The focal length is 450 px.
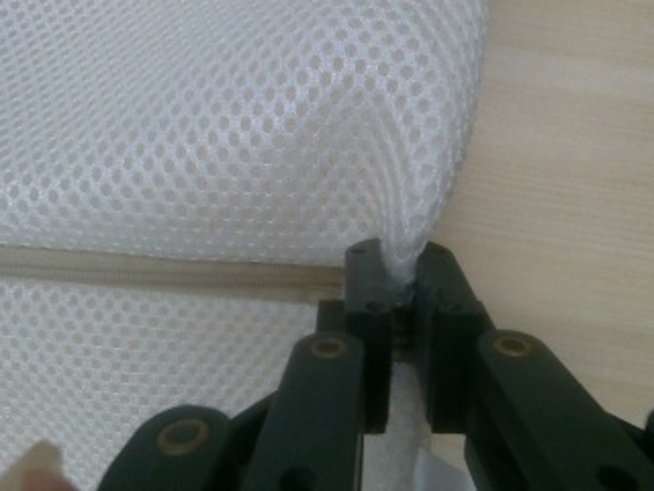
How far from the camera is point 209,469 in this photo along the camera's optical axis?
52 millimetres

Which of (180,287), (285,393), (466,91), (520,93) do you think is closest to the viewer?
(285,393)

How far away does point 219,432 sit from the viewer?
57 mm

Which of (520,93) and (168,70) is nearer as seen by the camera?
(168,70)

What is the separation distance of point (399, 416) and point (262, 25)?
9.8cm

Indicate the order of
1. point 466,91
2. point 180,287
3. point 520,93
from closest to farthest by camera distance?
1. point 466,91
2. point 180,287
3. point 520,93

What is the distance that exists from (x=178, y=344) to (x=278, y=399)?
0.07m

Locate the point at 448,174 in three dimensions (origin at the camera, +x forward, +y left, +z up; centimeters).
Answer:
(9.3, -2.6, 1.5)

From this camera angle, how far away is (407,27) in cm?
9.1

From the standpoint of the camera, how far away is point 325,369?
0.219 ft

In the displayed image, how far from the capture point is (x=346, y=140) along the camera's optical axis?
96 mm

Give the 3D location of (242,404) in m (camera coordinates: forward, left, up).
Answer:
(0.122, 0.023, -0.043)

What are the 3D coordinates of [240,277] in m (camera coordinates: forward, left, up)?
(0.113, 0.022, -0.008)

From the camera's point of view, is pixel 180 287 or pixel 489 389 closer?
pixel 489 389

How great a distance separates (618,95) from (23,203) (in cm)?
17.7

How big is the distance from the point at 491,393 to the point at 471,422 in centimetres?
1.3

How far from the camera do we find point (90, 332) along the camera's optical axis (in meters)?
0.13

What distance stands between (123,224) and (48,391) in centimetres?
6.8

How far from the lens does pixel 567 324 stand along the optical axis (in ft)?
0.49

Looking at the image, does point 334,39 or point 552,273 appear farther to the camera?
point 552,273

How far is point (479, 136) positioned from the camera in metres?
0.15

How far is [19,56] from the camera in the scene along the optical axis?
5.22 inches

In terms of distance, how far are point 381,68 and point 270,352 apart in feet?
0.24
